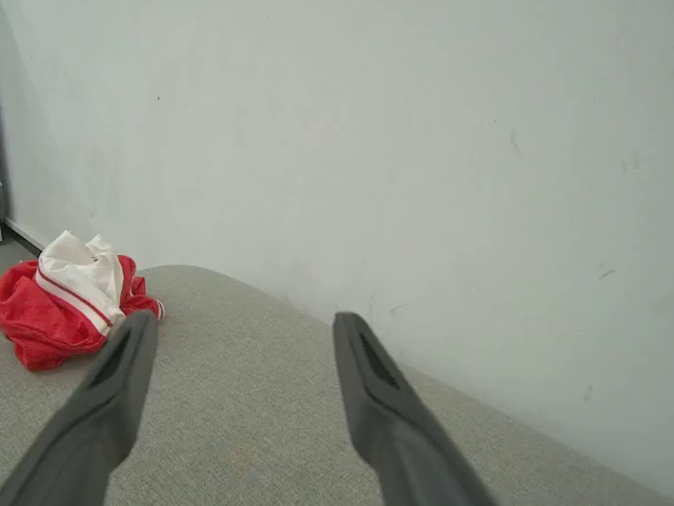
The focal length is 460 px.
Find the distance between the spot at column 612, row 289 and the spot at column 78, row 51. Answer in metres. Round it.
approx 1.11 metres
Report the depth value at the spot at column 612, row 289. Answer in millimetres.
About 499 millimetres from the camera.
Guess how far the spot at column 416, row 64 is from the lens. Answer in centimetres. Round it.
About 56 centimetres from the camera.
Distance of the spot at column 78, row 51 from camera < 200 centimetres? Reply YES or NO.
YES.
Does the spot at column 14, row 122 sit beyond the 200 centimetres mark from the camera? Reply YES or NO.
NO.
